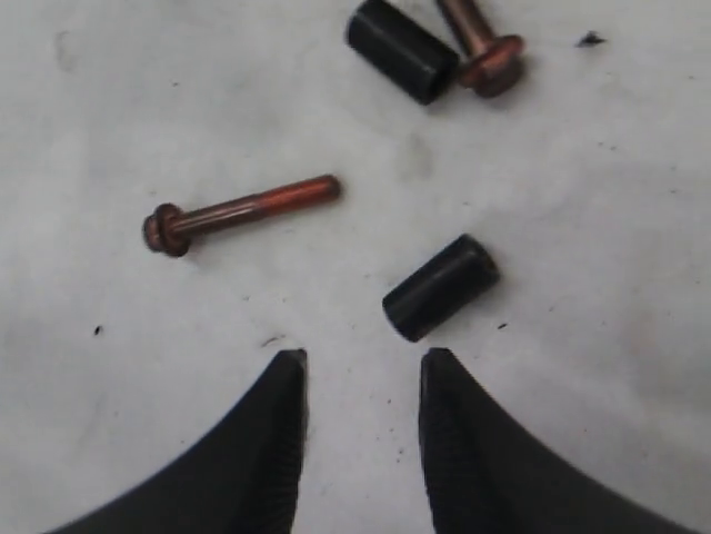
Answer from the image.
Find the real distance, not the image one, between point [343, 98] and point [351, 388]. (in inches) Roughly 4.0 in in a straight line.
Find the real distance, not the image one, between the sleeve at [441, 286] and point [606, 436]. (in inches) Roughly 2.6 in in a straight line.
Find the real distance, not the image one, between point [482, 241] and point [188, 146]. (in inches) Roughly 4.6 in in a straight line.
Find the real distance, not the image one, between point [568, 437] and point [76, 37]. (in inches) Roughly 9.4 in in a straight line.
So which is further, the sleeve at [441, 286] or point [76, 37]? Point [76, 37] is more distant.
